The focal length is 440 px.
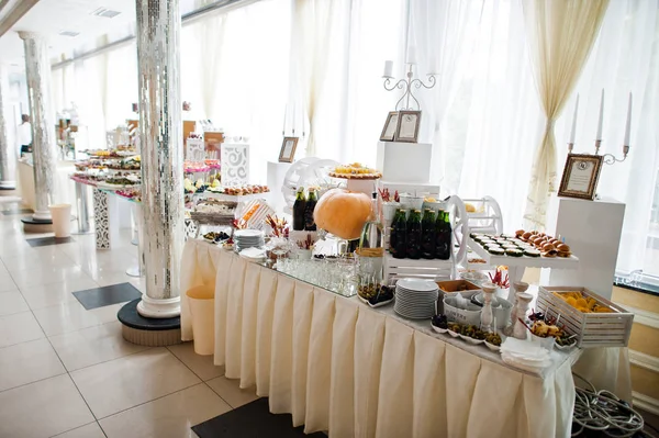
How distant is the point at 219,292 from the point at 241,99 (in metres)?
4.32

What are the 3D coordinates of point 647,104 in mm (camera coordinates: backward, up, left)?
(-2631, 690, -1921)

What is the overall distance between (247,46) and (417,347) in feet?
17.9

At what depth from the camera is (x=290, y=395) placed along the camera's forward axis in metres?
2.29

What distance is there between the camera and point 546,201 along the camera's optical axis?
120 inches

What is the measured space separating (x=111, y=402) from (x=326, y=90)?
3.66m

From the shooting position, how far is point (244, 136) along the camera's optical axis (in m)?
5.87

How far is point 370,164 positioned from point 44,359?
10.5 feet

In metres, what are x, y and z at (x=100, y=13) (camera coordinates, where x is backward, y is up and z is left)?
(-5.39, 2.54, 2.83)

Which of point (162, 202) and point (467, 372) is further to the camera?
point (162, 202)

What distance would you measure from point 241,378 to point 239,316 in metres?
0.35

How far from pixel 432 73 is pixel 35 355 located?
320 centimetres

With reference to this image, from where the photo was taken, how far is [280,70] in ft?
18.5

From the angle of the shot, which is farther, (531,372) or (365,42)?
(365,42)

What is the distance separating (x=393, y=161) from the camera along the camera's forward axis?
249 cm

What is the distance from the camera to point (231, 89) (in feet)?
21.2

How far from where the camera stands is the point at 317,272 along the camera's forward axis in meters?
2.12

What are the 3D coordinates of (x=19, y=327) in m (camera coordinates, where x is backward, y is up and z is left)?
(-3.31, -0.83, 2.36)

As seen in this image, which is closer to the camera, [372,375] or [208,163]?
[372,375]

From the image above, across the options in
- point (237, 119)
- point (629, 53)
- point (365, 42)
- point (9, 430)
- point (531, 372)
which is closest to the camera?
point (531, 372)

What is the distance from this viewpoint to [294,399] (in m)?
2.13

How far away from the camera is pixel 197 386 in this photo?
259 cm

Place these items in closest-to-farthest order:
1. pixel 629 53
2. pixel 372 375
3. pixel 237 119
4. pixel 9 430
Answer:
pixel 372 375
pixel 9 430
pixel 629 53
pixel 237 119
